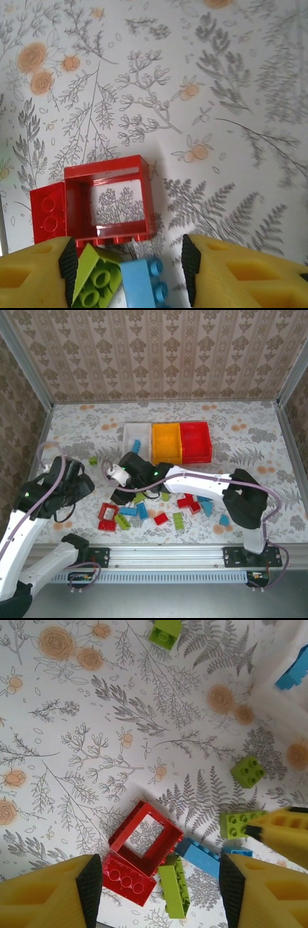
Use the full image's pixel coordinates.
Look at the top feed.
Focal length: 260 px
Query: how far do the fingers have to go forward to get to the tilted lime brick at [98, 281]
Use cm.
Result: About 5.9 cm, forward only.
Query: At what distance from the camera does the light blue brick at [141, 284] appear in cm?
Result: 16.8 cm from the camera.
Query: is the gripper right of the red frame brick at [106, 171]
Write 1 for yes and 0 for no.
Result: 1
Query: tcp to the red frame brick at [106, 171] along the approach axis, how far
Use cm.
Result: 10.3 cm.
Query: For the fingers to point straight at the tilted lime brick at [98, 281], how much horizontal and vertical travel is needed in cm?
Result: 2.1 cm left and 9.4 cm down in the tool frame.
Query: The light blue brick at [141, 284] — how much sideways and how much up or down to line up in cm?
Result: Move 0.9 cm right and 8.0 cm down to align with the light blue brick at [141, 284].
